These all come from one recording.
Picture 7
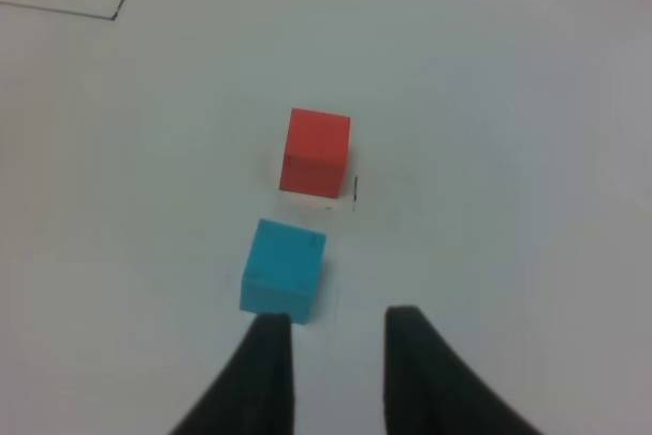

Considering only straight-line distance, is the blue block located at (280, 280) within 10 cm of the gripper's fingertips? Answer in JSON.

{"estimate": false}

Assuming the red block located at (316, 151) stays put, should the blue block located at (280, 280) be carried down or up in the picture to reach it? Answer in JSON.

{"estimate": "up"}

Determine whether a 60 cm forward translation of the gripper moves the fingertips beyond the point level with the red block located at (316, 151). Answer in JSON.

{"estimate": true}

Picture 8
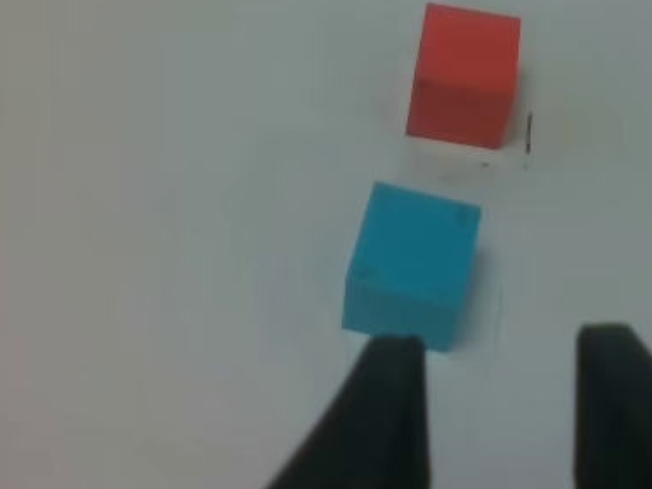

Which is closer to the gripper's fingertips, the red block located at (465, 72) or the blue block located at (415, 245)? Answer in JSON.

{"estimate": "blue block"}

